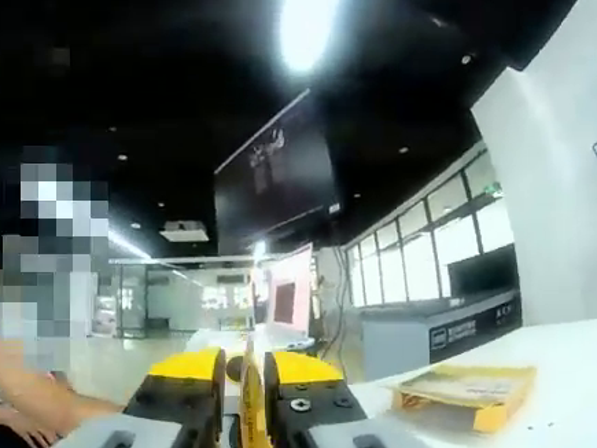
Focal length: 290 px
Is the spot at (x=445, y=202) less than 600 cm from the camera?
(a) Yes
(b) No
(a)
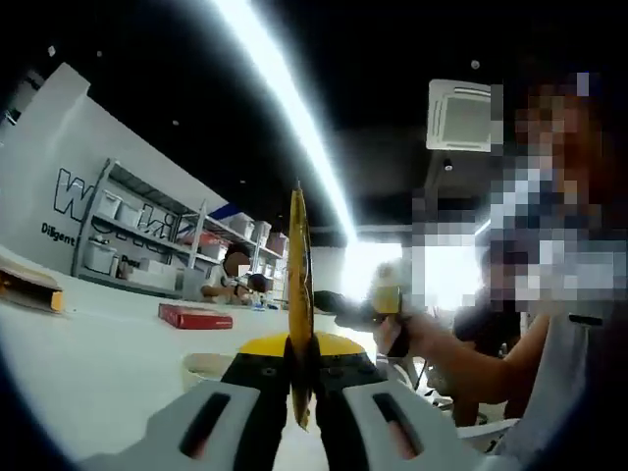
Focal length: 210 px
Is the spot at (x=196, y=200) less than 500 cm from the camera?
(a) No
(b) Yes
(b)
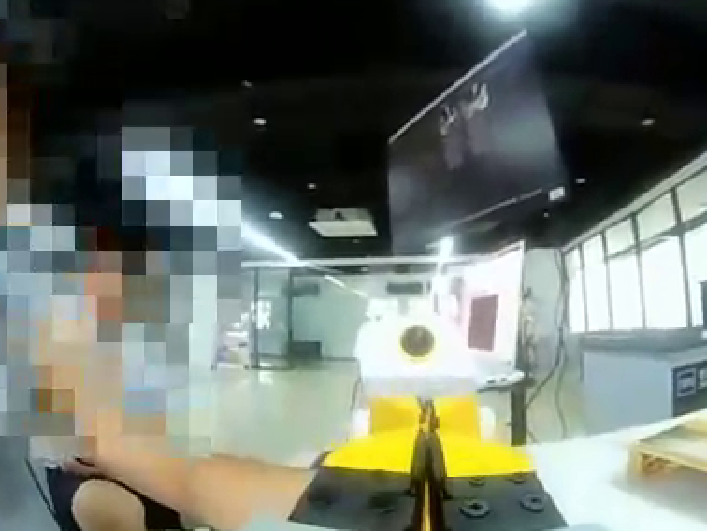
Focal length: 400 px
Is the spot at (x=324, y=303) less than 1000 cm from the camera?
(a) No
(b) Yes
(b)
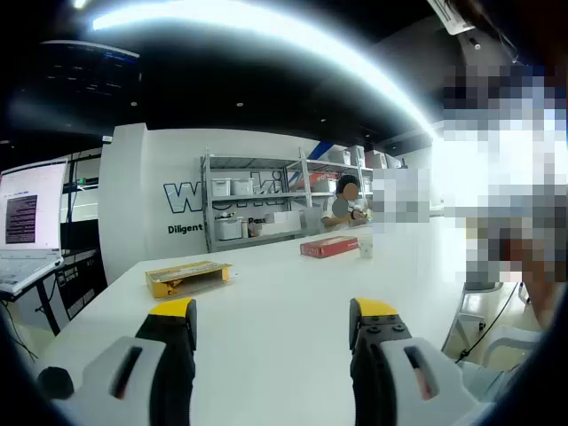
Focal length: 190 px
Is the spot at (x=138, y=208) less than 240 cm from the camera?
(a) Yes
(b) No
(a)
